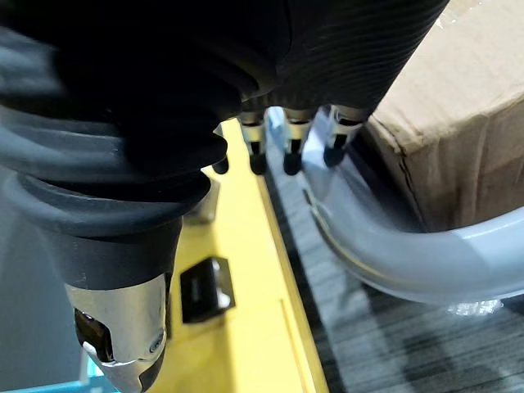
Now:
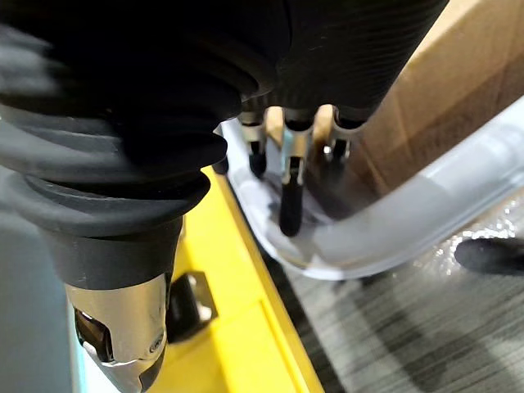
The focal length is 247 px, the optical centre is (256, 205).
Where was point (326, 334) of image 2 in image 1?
[340, 347]
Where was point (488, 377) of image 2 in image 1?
out of view
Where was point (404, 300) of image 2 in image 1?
[435, 329]
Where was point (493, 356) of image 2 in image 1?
out of view
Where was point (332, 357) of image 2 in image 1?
[343, 372]
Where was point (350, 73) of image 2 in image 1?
on the gripper
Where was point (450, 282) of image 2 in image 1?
[491, 320]
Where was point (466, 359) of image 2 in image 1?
out of view
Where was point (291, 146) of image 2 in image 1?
moved
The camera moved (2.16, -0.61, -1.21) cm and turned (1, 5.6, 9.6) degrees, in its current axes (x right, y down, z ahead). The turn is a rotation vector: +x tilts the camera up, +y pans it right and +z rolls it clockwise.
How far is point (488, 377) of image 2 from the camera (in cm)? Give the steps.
Same point in image 1: out of view, so can't triangulate
Estimated depth ≈ 41.7 cm
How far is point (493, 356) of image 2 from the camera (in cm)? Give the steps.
Same point in image 1: out of view, so can't triangulate
Estimated depth ≈ 41.9 cm
